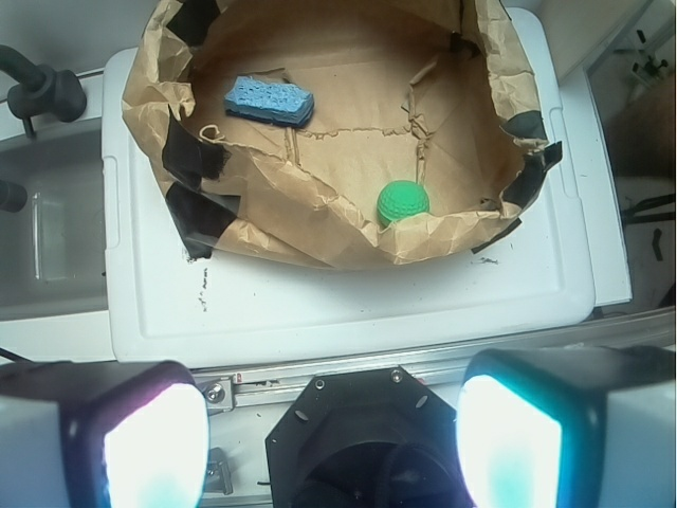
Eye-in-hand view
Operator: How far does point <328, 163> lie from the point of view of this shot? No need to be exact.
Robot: It's 29 centimeters away.
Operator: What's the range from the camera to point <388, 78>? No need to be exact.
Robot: I'd say 30 centimeters.
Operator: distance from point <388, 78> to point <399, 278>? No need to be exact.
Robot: I'd say 17 centimeters.
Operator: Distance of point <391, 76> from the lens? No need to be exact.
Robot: Somewhere near 30 centimeters.
